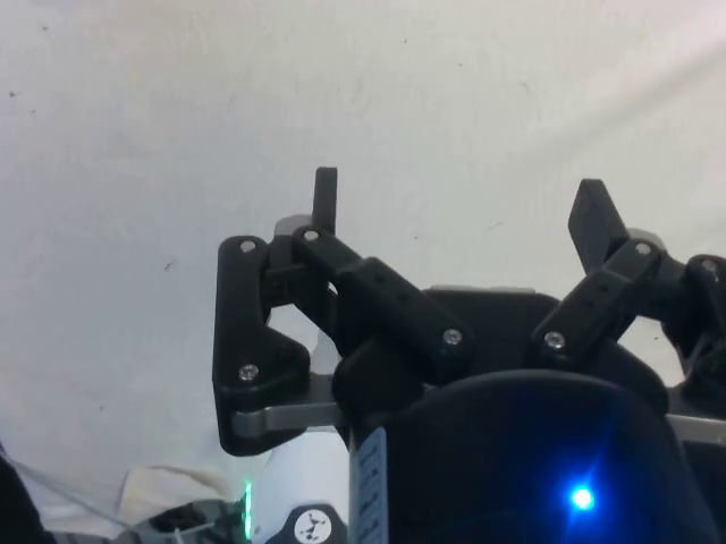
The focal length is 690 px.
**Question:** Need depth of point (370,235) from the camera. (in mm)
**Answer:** Approximately 632 mm.

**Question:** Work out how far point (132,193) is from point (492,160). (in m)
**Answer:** Approximately 0.308 m.

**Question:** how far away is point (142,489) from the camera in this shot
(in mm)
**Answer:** Approximately 830 mm.

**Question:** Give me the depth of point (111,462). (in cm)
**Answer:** Approximately 80.9 cm.

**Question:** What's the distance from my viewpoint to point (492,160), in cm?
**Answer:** Approximately 59.3 cm.

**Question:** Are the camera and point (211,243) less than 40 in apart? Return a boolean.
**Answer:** True

